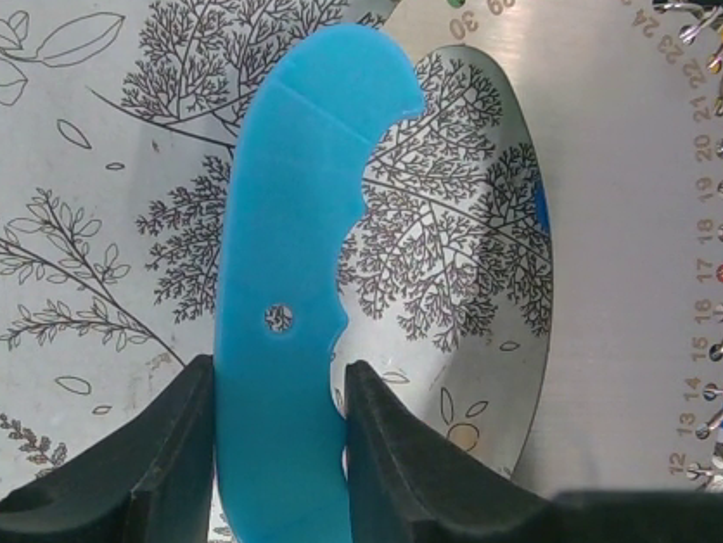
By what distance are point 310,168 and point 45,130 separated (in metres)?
0.063

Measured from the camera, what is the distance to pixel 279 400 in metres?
0.131

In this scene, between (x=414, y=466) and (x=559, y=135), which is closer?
(x=414, y=466)

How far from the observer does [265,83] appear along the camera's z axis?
12.6cm

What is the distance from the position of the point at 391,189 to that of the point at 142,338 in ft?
0.232

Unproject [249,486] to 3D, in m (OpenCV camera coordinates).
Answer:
(-0.022, 0.043, 0.132)

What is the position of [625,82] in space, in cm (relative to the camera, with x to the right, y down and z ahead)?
(5.9, -4.2, 15.7)

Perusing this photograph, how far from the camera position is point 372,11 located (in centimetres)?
15.9

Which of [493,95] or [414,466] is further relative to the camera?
[493,95]

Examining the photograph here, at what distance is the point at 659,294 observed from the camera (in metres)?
0.159

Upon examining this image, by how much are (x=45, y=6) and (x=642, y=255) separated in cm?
14.2

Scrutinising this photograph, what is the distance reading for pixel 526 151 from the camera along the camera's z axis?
0.578 ft

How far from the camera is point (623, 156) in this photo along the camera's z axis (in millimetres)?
157

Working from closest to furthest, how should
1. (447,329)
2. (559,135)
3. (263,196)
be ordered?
(263,196) < (559,135) < (447,329)

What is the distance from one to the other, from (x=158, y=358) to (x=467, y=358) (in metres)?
0.081

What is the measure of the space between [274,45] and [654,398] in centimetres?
11.9

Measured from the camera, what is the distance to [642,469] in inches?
6.38

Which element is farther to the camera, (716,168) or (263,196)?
(716,168)

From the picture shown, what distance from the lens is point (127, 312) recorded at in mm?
156

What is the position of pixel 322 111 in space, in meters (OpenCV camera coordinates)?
(-0.008, -0.030, 0.128)

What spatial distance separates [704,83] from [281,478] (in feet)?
0.420

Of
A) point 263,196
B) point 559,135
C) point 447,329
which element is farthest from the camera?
point 447,329

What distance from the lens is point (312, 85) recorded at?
0.417 feet
